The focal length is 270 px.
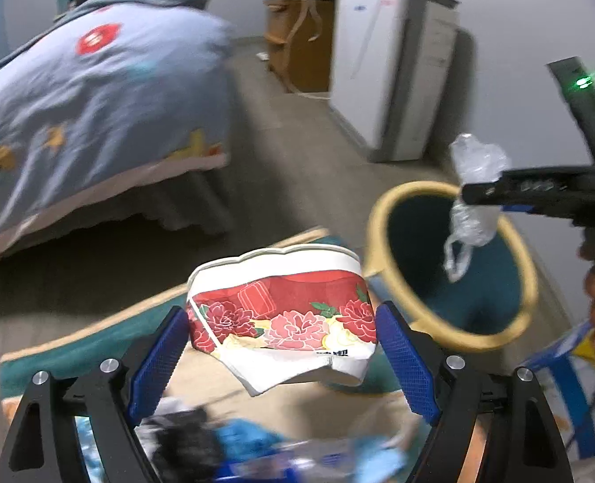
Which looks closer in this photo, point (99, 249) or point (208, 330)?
point (208, 330)

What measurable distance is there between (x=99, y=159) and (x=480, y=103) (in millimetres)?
943

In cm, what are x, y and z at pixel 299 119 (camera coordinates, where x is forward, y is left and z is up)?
(103.2, -1.3, 49.6)

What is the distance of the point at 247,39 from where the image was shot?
2.18 metres

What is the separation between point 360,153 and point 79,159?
82.8 cm

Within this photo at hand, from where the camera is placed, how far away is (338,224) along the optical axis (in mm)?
676

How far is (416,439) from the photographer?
19.1cm

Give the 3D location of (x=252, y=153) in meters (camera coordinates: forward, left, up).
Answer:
(0.858, 0.146, 0.291)

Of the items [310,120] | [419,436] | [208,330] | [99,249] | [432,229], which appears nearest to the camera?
[208,330]

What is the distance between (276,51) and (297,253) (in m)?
1.44

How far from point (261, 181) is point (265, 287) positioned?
0.68 m

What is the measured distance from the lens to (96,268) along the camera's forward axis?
54.3 cm

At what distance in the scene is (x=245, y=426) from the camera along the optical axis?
0.574 ft

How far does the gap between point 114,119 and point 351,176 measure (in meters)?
0.67

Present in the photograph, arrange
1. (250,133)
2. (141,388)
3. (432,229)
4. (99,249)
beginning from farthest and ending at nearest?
(250,133) → (99,249) → (432,229) → (141,388)

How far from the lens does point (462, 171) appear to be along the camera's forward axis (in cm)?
20.8

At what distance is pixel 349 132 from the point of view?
94.0 centimetres

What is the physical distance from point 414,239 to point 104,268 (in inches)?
26.89

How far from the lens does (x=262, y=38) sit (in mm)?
2206

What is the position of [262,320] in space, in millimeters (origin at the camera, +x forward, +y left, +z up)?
(115, 15, -35)

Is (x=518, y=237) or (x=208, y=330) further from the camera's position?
(x=518, y=237)

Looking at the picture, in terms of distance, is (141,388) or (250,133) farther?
(250,133)

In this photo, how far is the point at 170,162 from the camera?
0.32m
